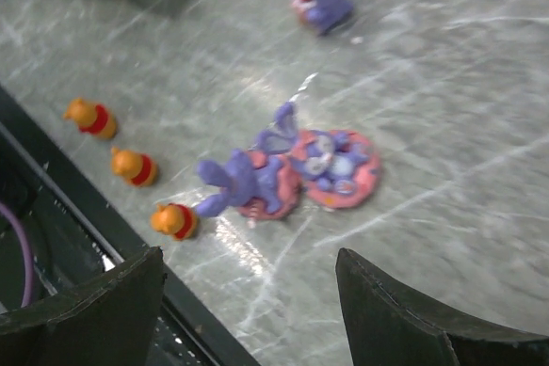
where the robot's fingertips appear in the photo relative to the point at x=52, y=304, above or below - Above.
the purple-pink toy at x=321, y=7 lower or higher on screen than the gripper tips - Higher.
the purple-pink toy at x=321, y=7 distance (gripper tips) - 8.9 in.
